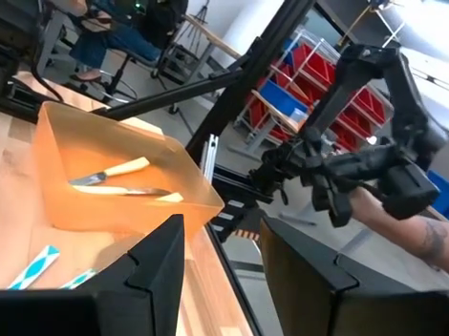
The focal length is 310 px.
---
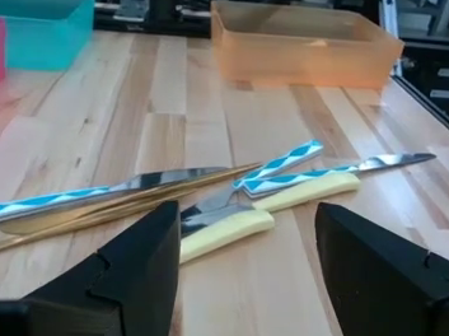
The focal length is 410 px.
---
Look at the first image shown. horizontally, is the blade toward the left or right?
left
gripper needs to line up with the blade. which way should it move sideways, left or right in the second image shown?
right
